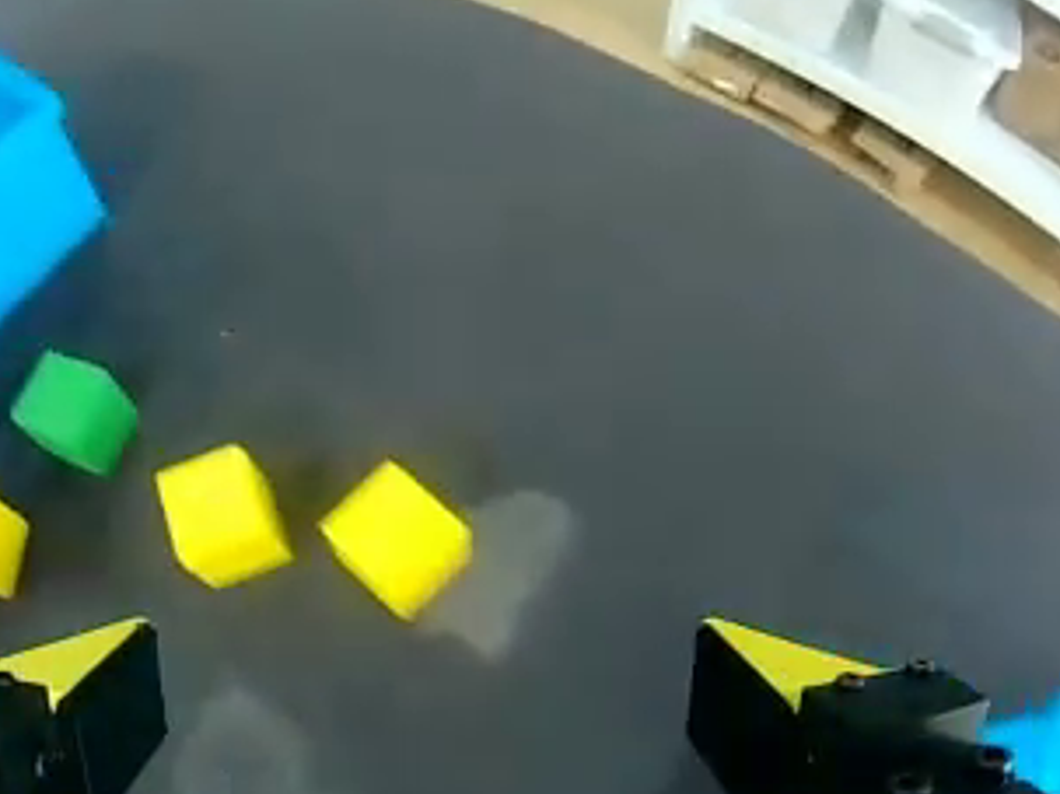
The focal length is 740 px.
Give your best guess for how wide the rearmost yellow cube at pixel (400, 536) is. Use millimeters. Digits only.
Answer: 38
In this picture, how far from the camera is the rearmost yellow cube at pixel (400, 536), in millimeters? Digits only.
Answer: 205
